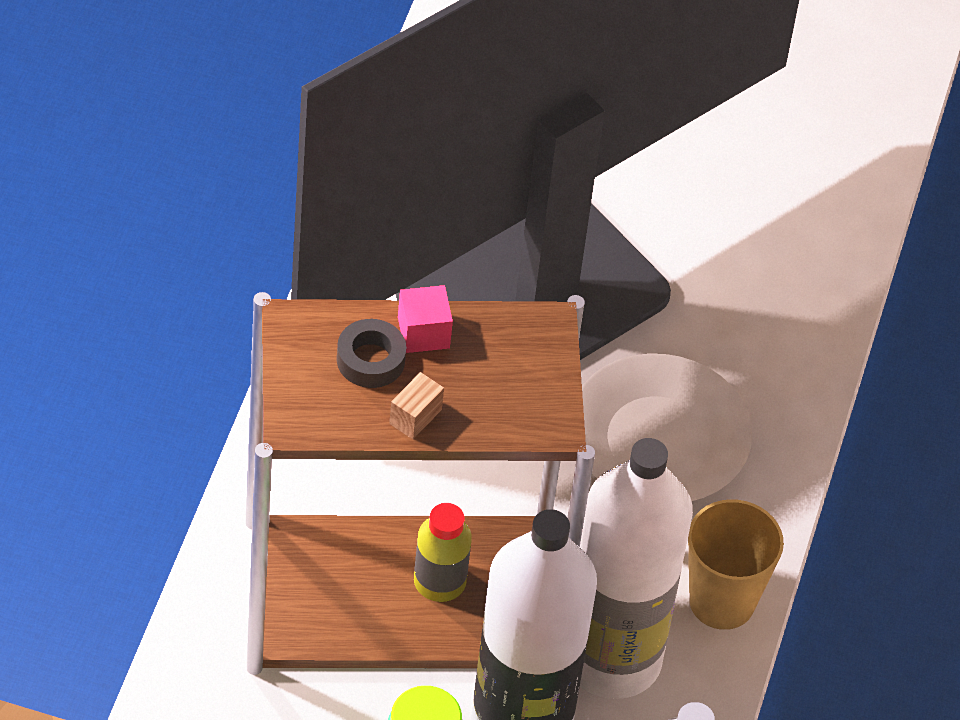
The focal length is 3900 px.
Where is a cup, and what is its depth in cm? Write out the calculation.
Location: (731, 561)
Edge pixels: (736, 500), (736, 627)
Size in pixels = 627 - 500 = 127 px
Physical size ≈ 11.5 cm
Depth = focal length · physical size / size in pixels = 3900 · 11.5 / 127 = 353.1 cm
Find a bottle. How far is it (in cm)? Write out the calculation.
Location: (633, 569)
Edge pixels: (592, 562), (679, 576)
Size in pixels = √((679 - 592)² + (576 - 562)²) = 88 px
Physical size ≈ 7.7 cm
Depth = focal length · physical size / size in pixels = 3900 · 7.7 / 88 = 341.2 cm
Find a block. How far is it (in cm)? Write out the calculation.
Location: (416, 405)
Edge pixels: (395, 426), (438, 384)
Size in pixels = √((438 - 395)² + (426 - 384)²) = 60 px
Physical size ≈ 4.8 cm
Depth = focal length · physical size / size in pixels = 3900 · 4.8 / 60 = 312.0 cm
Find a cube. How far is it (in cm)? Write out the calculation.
Location: (425, 318)
Edge pixels: (422, 287), (428, 350)
Size in pixels = √((428 - 422)² + (350 - 287)²) = 63 px
Physical size ≈ 5.1 cm
Depth = focal length · physical size / size in pixels = 3900 · 5.1 / 63 = 315.7 cm
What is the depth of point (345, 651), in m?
3.381
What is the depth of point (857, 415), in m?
4.445
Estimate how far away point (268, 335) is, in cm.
318.1
